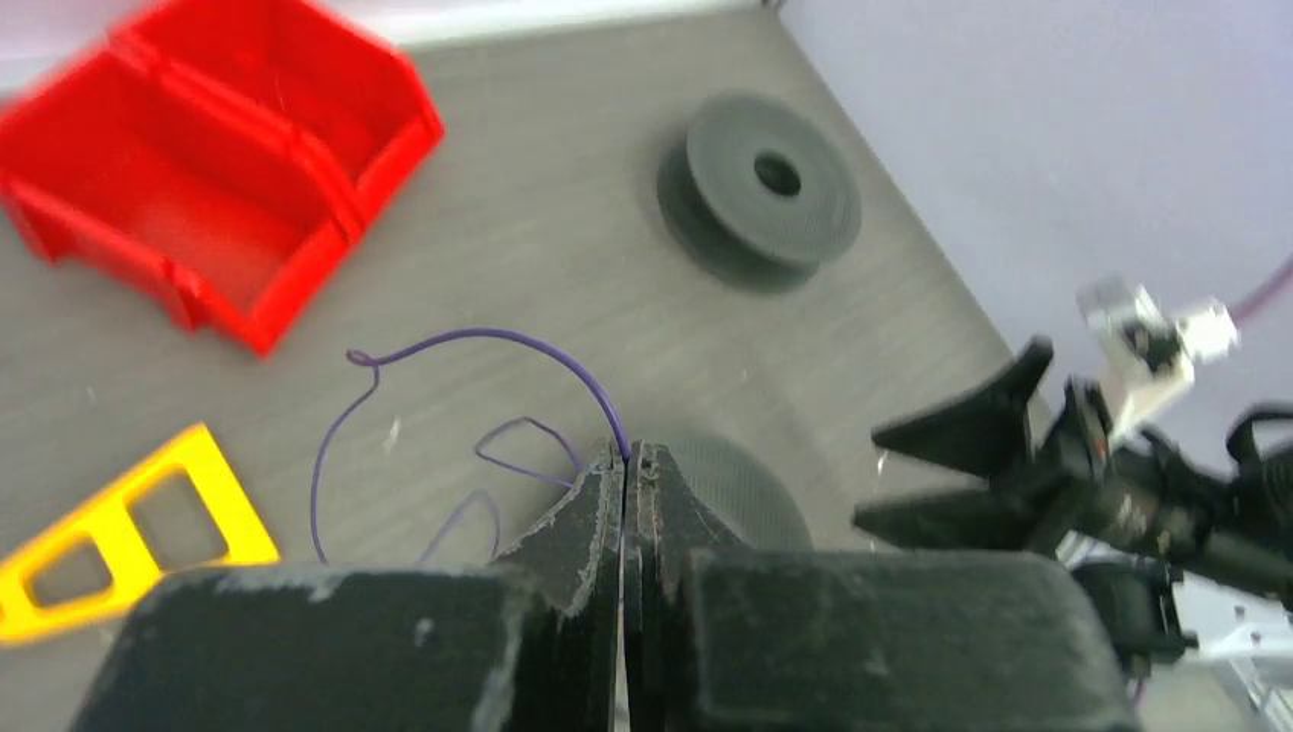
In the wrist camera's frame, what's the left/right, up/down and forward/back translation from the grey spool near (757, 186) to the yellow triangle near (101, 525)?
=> Left: 16.1 in, down: 10.2 in, back: 10.0 in
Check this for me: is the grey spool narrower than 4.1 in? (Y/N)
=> N
